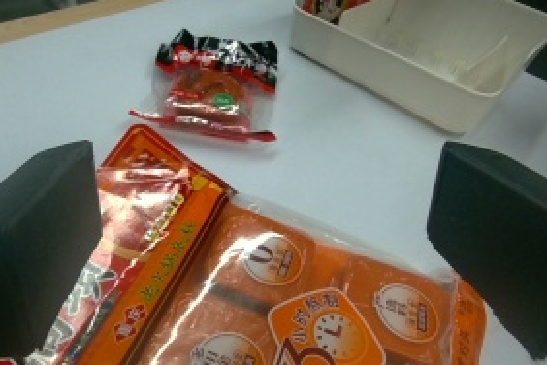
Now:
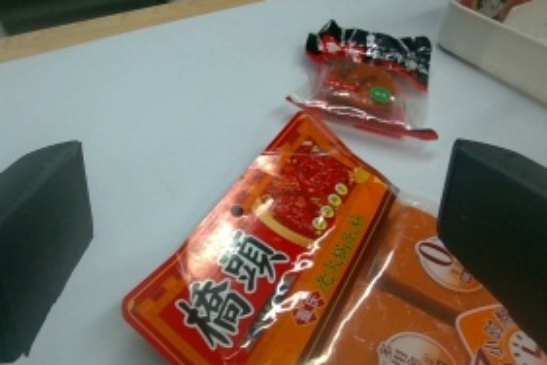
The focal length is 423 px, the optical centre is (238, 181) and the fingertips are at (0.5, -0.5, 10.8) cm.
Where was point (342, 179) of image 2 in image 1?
[178, 188]
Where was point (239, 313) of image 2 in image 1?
[59, 337]
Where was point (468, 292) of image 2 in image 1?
[283, 285]
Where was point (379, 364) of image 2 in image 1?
out of view
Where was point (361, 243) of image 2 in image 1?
[189, 250]
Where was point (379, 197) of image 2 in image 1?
[212, 202]
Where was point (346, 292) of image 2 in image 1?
[167, 301]
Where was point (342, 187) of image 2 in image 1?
[178, 196]
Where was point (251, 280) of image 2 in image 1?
[74, 302]
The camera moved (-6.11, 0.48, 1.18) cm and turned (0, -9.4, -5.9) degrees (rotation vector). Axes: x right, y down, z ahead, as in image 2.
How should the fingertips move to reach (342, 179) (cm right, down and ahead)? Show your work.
In image 1: (178, 188)
Lens distortion: small
With the camera's turn undone = (178, 188) rotated by (0, 9.4, 5.9) degrees = (247, 185)
Disparity in x = 247 - 342 = -95 px
Pixels from centre = 247 - 238 = 9 px
Depth = (focal length · move right - pixels from centre · move ahead) / disparity = (423 · (-6.11) - 9 · 1.18) / (-95) = (-2584.53 - 10.62) / (-95) = -2595.15 / (-95) = 27.3 cm
Right of the camera = (x - centre x) · depth / focal length = (342 - 238) · 27.3 / 423 = 6.7 cm
Down from the camera = (y - centre y) · depth / focal length = (179 - 181) · 27.3 / 423 = -0.1 cm
From the fingertips = (right, down, depth) - fingertips = (6.7, -0.1, 27.3) - (0.5, -0.5, 10.8) = (6.2, 0.4, 16.5) cm
Would the fingertips close on that exact spot? no
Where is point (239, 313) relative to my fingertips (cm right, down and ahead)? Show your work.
In image 1: (59, 337)
Lens distortion: small
With the camera's turn undone = (59, 337) rotated by (0, 9.4, 5.9) degrees = (122, 314)
Disparity in x = 122 - 239 = -117 px
Pixels from centre = 122 - 238 = -116 px
Depth = (focal length · move right - pixels from centre · move ahead) / disparity = (423 · (-6.11) - (-116) · 1.18) / (-117) = (-2584.53 - (-136.88)) / (-117) = -2447.65 / (-117) = 20.9 cm
Right of the camera = (x - centre x) · depth / focal length = (239 - 238) · 20.9 / 423 = 0.0 cm
Down from the camera = (y - centre y) · depth / focal length = (313 - 181) · 20.9 / 423 = 6.5 cm
From the fingertips = (right, down, depth) - fingertips = (0.0, 6.5, 20.9) - (0.5, -0.5, 10.8) = (-0.5, 7.0, 10.1) cm
Would the fingertips close on that exact spot? no
